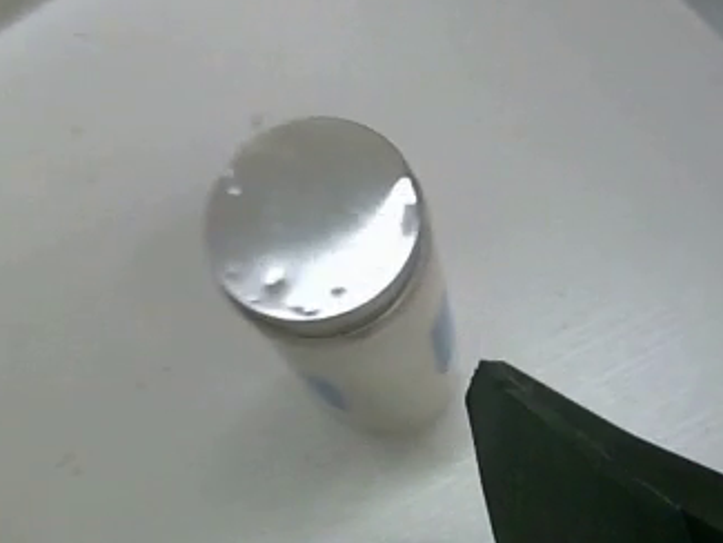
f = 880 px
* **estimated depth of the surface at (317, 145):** 0.230 metres.
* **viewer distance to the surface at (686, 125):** 0.381 metres.
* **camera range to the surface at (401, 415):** 0.327 metres.
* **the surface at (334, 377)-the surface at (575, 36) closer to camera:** The surface at (334, 377).
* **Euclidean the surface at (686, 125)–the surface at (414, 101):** 0.113 metres.
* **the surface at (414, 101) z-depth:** 0.403 metres.
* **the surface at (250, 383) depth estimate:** 0.366 metres.
